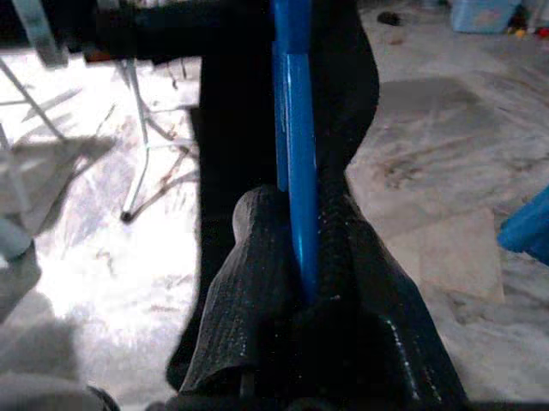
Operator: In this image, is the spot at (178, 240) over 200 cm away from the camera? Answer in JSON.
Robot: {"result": false}
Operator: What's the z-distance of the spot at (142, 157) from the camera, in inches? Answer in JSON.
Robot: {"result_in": 43.1}
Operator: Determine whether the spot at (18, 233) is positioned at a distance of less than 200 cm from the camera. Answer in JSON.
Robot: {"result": true}
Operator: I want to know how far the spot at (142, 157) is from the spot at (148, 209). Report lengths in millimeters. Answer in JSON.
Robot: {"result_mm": 162}
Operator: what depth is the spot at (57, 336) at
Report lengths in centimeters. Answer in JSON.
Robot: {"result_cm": 84.9}
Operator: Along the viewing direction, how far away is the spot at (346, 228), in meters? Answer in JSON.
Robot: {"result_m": 0.068}
